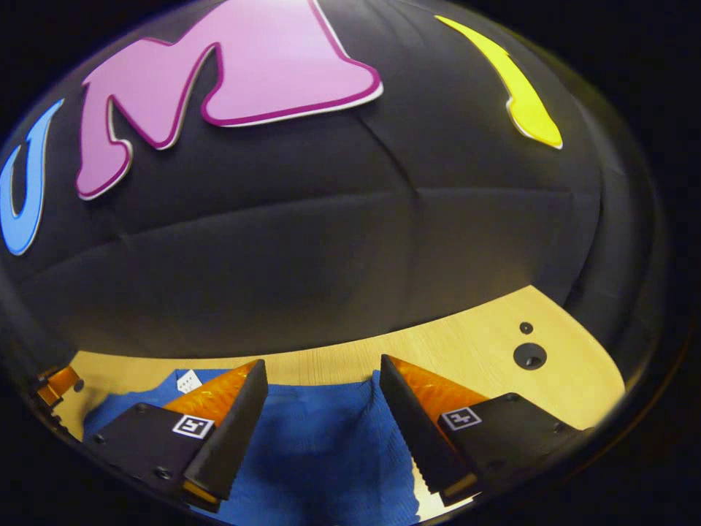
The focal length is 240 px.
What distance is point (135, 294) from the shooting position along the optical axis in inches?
8.50

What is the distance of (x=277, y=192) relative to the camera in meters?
0.20

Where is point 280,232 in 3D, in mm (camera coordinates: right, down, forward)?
(-68, -34, 219)

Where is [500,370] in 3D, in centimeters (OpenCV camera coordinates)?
(20.4, 15.4, 22.9)

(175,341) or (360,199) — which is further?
(175,341)

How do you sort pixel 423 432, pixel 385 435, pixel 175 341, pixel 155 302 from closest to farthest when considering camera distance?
pixel 423 432 → pixel 385 435 → pixel 155 302 → pixel 175 341

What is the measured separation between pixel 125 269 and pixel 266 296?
0.20 meters

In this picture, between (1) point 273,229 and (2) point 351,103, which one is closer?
(2) point 351,103

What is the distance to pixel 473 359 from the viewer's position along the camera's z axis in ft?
0.85

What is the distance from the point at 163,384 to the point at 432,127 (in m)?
0.54

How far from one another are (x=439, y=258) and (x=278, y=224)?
0.19m

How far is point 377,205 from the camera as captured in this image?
223 millimetres

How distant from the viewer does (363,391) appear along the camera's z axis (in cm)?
24.5

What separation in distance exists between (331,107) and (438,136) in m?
0.11

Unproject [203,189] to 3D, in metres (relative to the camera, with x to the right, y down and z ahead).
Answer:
(-0.135, -0.081, 0.177)

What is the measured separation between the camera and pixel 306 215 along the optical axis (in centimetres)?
21.5

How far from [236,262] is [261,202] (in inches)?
3.13

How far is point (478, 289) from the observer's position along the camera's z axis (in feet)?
1.08

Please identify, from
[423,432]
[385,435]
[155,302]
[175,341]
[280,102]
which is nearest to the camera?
[423,432]

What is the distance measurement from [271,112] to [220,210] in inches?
4.52

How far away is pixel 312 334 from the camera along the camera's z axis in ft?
1.02

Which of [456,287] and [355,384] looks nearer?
[355,384]

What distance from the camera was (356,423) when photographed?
196 millimetres
